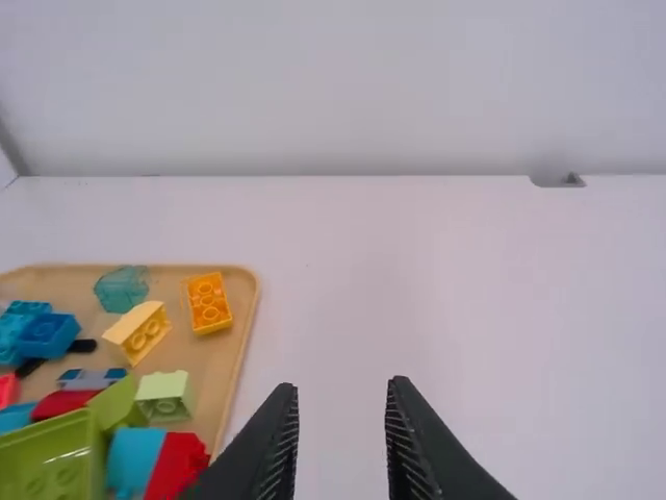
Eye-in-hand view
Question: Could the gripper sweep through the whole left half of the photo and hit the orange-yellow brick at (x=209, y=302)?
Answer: yes

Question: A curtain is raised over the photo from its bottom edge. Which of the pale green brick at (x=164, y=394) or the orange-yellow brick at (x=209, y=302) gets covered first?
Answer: the pale green brick

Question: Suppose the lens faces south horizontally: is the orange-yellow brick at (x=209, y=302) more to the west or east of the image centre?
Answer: east

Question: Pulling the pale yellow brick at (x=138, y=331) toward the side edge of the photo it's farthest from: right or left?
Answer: right

